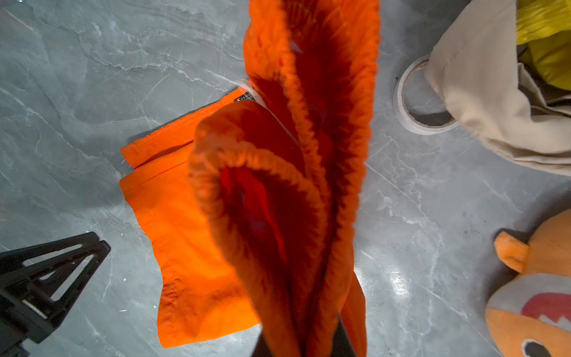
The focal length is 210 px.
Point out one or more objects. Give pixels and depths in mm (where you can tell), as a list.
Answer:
- orange plush fish [551,303]: 198 mm
- yellow shorts [557,48]

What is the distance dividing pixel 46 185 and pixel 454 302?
690 millimetres

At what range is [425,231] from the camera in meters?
0.281

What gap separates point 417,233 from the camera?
28.4 centimetres

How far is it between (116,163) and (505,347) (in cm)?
59.0

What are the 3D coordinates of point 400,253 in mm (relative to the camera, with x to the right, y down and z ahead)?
(161, 97, 290)

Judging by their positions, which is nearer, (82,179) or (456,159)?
(456,159)

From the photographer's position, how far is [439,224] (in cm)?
27.7

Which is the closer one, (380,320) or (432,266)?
(432,266)

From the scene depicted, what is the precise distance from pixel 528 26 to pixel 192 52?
397 millimetres

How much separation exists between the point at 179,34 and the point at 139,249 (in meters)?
0.337

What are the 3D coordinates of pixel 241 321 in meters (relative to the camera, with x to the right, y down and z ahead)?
(-0.063, 0.196, 0.326)

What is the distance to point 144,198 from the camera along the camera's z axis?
1.184 feet

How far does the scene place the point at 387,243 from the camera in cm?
29.4

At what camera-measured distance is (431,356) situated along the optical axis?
11.38 inches

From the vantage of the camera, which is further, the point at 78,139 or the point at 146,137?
the point at 78,139

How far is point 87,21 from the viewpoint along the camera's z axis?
0.383 meters

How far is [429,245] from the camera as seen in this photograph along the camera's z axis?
11.07 inches
